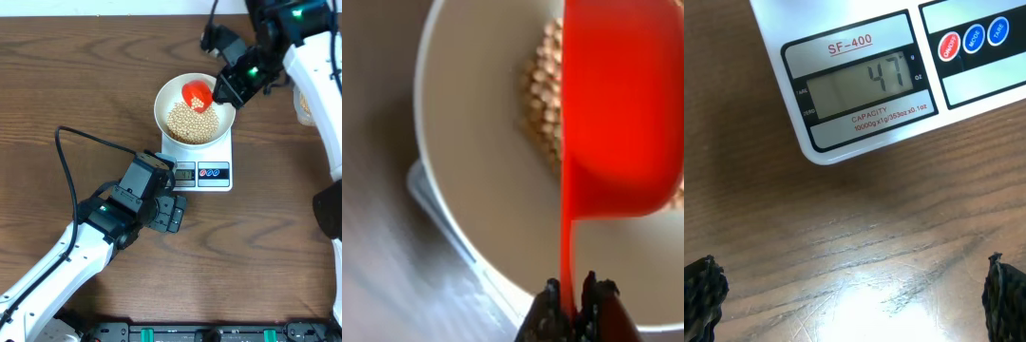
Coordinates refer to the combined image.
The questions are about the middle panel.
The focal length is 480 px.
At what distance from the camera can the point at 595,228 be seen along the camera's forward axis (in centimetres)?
23.3

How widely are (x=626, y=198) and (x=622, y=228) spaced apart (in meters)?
0.143

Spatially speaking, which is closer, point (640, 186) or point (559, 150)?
point (640, 186)

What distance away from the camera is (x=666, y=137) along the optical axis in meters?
0.091

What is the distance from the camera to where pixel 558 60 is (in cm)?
23.0

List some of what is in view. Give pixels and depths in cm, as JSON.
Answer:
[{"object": "red scoop", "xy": [622, 95], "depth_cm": 9.0}]

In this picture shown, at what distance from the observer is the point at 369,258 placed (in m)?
0.350

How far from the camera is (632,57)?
0.091 m

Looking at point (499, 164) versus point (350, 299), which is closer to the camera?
point (499, 164)

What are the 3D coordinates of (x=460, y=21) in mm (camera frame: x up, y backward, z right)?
(62, -200, -21)

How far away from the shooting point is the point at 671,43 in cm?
9.3

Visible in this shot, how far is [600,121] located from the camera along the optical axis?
9.0 centimetres

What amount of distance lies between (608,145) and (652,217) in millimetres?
151

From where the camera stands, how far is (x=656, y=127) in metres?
0.091

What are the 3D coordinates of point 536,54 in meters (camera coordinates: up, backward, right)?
(0.058, -0.238, 0.012)

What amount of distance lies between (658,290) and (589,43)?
5.06 inches

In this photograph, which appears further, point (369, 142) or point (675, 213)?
point (369, 142)
